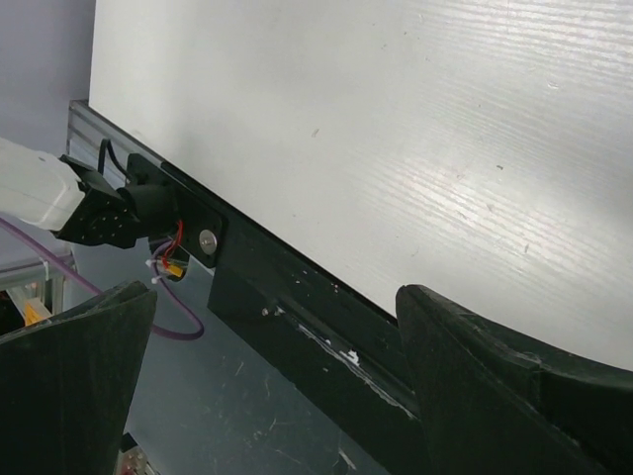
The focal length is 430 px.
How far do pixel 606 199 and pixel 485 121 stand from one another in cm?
8.6

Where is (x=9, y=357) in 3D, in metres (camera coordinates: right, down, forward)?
(-0.058, 0.023, 0.075)

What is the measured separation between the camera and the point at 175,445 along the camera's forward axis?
0.639m

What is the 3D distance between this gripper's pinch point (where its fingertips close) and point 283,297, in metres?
0.294

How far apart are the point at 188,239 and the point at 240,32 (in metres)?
0.240

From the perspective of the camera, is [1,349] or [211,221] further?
[211,221]

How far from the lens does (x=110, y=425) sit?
0.110 metres

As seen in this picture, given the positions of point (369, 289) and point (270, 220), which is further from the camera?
point (270, 220)

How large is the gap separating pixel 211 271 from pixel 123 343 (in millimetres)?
390

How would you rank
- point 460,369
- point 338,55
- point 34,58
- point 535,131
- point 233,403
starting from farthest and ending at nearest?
point 34,58 > point 233,403 > point 338,55 > point 535,131 > point 460,369

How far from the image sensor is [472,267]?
0.318 metres

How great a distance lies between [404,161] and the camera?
13.16 inches

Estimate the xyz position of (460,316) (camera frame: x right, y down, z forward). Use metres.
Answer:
(0.036, 0.020, 0.111)

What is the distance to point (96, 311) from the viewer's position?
0.105 m

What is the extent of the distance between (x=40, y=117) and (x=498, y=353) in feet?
2.417

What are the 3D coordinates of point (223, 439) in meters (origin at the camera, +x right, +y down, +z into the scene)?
(-0.124, 0.267, 0.553)

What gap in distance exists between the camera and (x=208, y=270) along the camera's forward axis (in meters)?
0.505

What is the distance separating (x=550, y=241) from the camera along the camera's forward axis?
28.6 centimetres

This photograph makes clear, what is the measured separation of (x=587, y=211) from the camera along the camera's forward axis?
0.270 metres

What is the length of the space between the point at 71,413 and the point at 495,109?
0.291m

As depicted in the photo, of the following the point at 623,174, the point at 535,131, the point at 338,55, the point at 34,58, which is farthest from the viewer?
the point at 34,58

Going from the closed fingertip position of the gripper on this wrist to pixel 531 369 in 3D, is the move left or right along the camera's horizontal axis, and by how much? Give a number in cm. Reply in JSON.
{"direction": "right", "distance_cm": 5.3}

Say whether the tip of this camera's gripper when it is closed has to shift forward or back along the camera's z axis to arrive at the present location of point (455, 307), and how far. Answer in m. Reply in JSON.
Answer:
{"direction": "back", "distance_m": 0.030}

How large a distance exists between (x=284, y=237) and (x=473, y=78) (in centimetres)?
21.7

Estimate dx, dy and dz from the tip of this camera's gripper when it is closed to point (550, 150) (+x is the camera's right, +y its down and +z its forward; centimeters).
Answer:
(16.0, -7.1, 12.7)

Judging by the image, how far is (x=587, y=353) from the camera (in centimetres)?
28.4

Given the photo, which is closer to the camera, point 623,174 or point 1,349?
point 1,349
